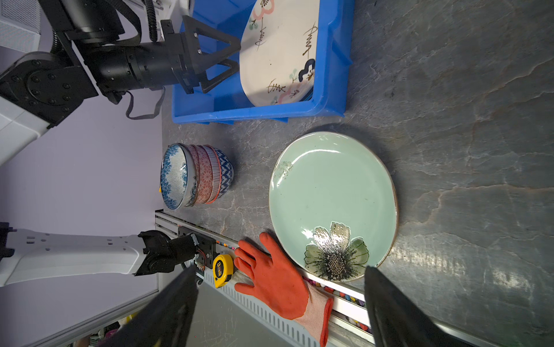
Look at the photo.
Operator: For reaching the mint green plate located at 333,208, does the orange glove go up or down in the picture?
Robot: up
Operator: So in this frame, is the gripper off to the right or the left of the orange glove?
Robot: left
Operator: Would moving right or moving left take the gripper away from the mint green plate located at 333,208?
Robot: left
